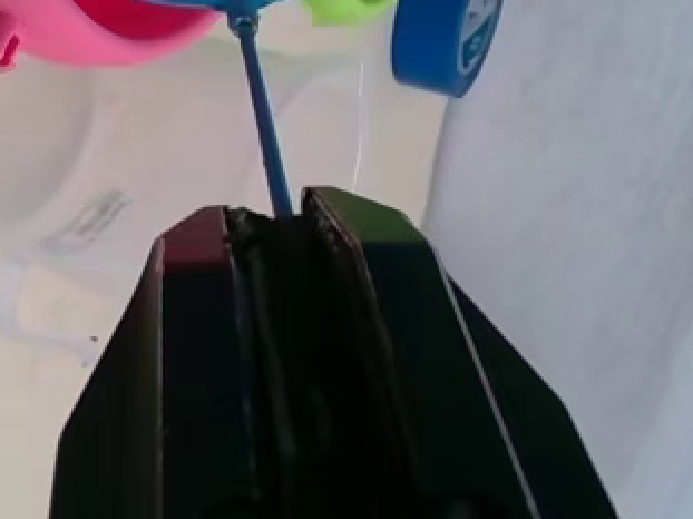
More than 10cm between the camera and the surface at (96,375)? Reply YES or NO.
NO
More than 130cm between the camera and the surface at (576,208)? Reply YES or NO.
NO
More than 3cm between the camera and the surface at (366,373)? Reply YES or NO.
YES
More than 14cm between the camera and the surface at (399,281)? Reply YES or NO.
NO
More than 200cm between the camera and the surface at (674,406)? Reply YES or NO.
NO
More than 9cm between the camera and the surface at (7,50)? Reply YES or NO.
YES
